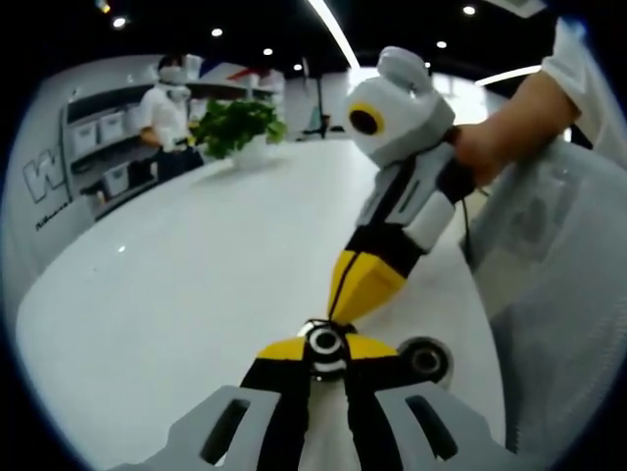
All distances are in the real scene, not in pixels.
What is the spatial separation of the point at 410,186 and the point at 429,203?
0.023 metres

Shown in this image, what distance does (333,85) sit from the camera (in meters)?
4.023

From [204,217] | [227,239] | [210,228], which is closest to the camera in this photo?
[227,239]

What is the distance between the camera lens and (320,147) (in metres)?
1.151

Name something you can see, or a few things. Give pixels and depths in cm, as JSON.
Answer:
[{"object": "small round metal wheel", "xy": [324, 345], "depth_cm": 12.1}]

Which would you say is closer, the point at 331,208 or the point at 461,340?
the point at 461,340

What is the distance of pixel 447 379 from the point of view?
0.294 feet

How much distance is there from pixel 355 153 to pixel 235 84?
2801 millimetres

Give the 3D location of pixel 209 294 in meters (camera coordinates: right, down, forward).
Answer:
(-0.114, 0.056, 0.186)

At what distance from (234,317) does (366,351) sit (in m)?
0.125

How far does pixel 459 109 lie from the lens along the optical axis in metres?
3.297

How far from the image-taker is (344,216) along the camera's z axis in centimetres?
32.1

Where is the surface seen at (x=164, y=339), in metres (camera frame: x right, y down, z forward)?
(-0.143, 0.090, 0.134)

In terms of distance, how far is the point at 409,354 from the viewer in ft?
0.348

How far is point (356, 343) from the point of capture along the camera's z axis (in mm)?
96

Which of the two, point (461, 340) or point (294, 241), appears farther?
point (294, 241)

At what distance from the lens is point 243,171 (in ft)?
2.389

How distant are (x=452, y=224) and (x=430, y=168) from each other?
0.218 meters
